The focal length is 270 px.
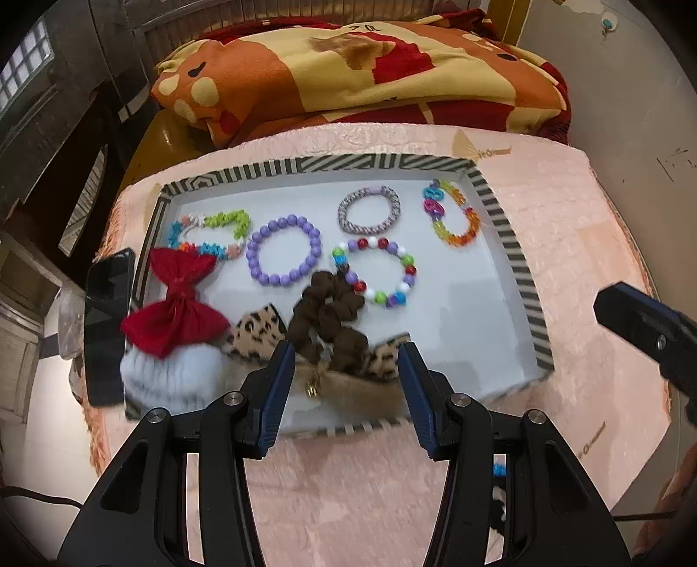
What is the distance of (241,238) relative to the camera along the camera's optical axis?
0.22 m

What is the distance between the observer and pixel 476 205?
0.24 m

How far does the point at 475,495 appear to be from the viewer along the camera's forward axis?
0.137 ft

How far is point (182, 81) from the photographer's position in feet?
0.62

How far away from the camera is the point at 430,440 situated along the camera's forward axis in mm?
68

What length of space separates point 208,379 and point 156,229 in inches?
6.15

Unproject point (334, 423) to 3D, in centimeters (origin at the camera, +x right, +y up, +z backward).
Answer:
(-0.7, -9.5, -16.8)

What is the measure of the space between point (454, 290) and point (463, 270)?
0.078 feet

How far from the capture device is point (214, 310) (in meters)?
0.19

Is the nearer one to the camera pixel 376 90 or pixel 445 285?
pixel 445 285

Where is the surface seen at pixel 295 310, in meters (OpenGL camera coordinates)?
(-0.036, -0.018, -0.190)

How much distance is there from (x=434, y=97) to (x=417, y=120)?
42 millimetres

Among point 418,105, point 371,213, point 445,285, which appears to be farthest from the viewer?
point 418,105

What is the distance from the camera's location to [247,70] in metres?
0.20

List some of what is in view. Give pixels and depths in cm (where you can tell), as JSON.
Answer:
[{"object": "black phone", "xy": [107, 323]}, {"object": "brown scrunchie", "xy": [331, 319], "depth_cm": 18.3}, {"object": "pink mat", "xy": [588, 244]}, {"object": "red bow", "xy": [179, 305], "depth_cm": 17.5}, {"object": "striped-rim tray", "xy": [505, 227], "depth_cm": 21.1}]

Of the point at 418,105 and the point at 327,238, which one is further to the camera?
the point at 418,105

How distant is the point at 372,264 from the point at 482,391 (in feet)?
0.46

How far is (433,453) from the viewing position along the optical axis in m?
0.07
